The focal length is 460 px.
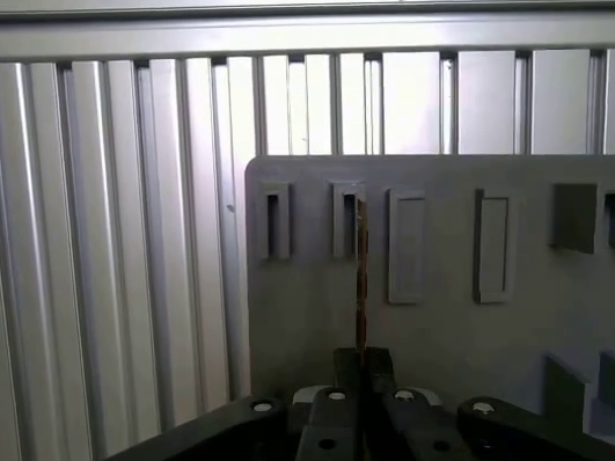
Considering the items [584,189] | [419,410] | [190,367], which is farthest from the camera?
[190,367]

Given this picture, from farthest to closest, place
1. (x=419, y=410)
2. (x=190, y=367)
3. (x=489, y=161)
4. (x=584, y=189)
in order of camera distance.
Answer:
(x=190, y=367) → (x=489, y=161) → (x=584, y=189) → (x=419, y=410)

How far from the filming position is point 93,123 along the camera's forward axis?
24.1cm

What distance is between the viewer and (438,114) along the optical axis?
0.237 metres

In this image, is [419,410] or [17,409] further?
[17,409]

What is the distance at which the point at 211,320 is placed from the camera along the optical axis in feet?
0.819

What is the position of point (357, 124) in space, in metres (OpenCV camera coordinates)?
(0.026, -0.055, 0.238)

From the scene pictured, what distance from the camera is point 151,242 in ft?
0.812

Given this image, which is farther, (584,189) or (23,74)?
(23,74)

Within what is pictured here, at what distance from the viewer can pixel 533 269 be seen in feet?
0.776

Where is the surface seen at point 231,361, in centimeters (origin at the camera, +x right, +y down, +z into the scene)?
(-4.2, 7.3, 25.3)

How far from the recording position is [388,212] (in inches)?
9.04

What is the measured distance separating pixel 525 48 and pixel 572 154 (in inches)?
2.39

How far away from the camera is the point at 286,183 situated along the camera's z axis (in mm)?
217

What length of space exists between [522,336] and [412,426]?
0.169 meters

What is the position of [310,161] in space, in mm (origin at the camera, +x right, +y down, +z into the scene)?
(2, -35, 232)

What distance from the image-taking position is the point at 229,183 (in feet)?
0.798

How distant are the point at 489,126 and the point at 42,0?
236mm

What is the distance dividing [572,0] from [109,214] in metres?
0.265

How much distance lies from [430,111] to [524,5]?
2.83 inches

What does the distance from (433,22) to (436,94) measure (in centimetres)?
3.6

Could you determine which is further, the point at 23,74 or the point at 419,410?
the point at 23,74

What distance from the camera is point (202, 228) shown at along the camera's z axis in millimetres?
245
